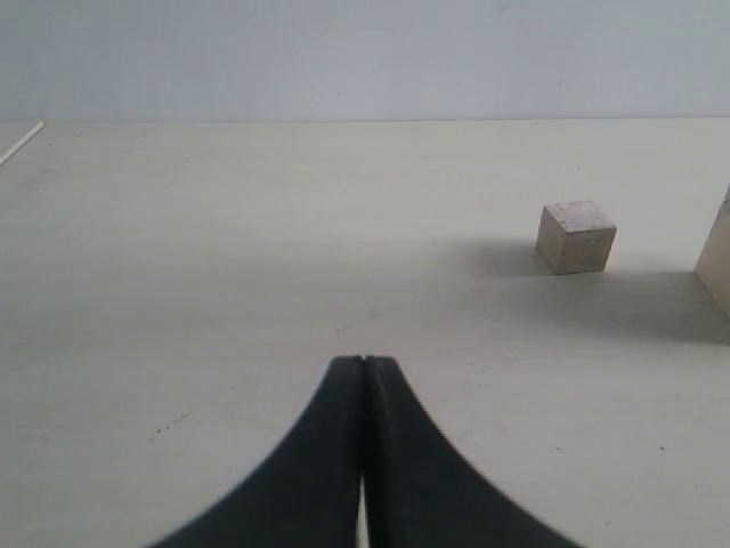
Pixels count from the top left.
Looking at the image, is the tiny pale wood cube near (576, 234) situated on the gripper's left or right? right
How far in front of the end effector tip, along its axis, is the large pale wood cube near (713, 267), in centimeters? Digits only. 27.8
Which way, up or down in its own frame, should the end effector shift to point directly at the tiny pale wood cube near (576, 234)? down
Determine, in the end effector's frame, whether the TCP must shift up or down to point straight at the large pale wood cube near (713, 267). down
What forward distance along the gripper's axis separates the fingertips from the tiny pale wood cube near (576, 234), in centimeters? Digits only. 28.6
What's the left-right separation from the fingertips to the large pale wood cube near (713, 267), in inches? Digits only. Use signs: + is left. -9.9
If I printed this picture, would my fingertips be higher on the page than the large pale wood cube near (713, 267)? no
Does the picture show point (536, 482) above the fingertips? no
